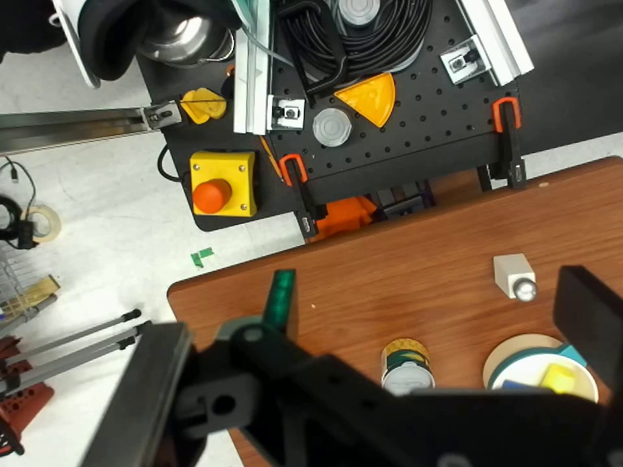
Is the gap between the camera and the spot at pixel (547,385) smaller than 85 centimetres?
yes
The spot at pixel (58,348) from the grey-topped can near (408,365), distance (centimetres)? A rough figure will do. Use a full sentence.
The 3D distance between the spot at pixel (58,348) and the grey-topped can near (408,365) comes to 137 centimetres.
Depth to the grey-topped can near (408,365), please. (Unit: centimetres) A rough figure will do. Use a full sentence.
From the viewpoint of this photo, the grey-topped can near (408,365) is 57 centimetres away.
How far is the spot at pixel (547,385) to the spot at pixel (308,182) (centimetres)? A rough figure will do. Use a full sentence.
From the spot at pixel (547,385) to the spot at pixel (308,182) it is 41 centimetres.
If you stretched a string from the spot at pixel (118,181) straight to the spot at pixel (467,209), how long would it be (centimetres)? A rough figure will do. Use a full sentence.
Going straight from the spot at pixel (118,181) to the spot at pixel (467,209) covers 114 centimetres.
